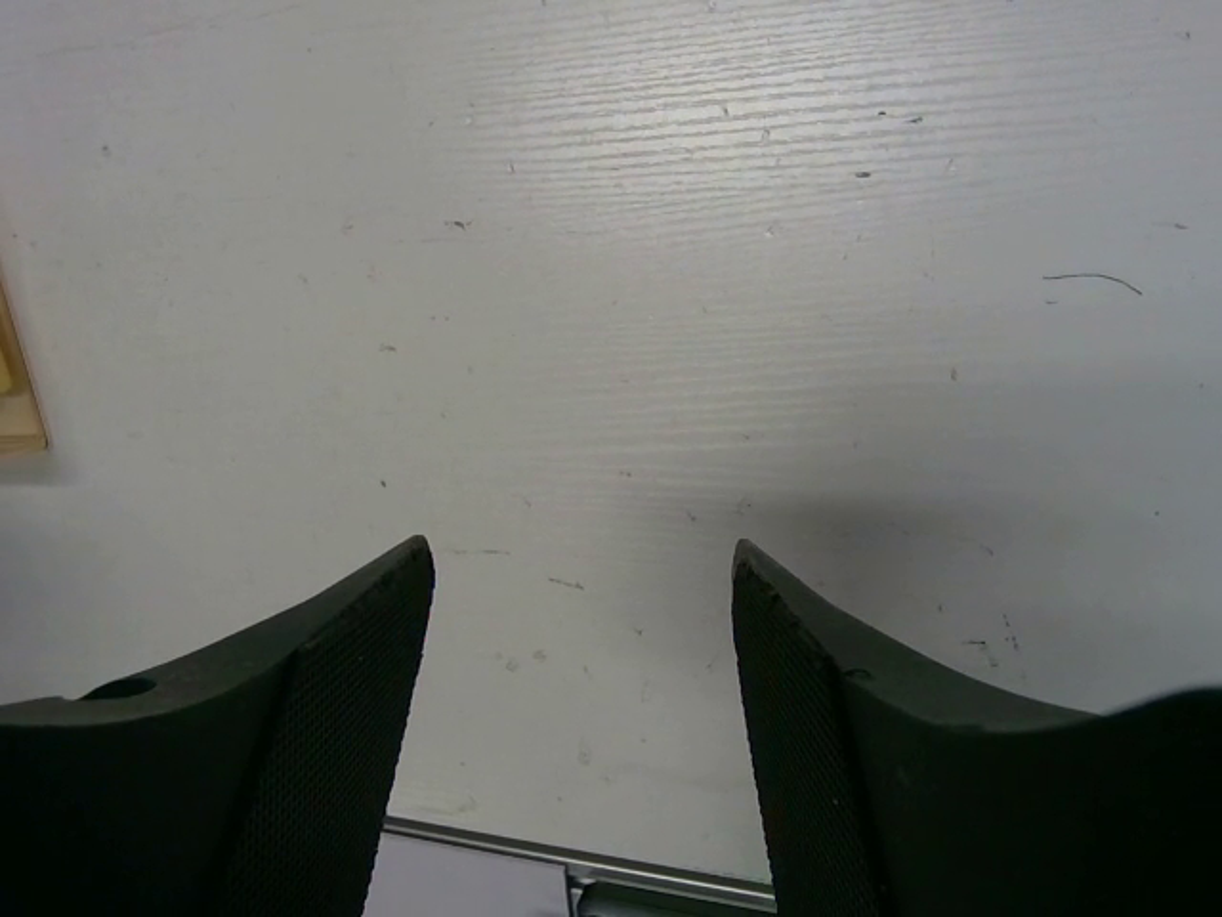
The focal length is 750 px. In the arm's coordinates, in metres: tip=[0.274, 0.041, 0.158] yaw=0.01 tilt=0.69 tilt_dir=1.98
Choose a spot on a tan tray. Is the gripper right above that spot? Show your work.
Tan tray: pixel (23, 434)
Spot straight below the gripper: (714, 417)
Offset right in the image ≈ -0.373 m
Offset up in the image ≈ -0.032 m
Image right, in the arm's axes = (cos(yaw), sin(yaw)) = (cos(0.01), sin(0.01)) = (1.000, 0.010)
Image up, in the arm's axes = (-sin(yaw), cos(yaw)) = (-0.010, 1.000)
Move = offset right * image right + offset up * image up = -0.373 * (1.000, 0.010) + (-0.032) * (-0.010, 1.000) = (-0.373, -0.036) m
Goal = tip + move = (0.274, 0.041) + (-0.373, -0.036) = (-0.099, 0.005) m
Length of the move = sqrt((-0.373)^2 + (-0.036)^2) = 0.375 m
Lined up (within 0.02 m)? 0.375 >= 0.02, so no
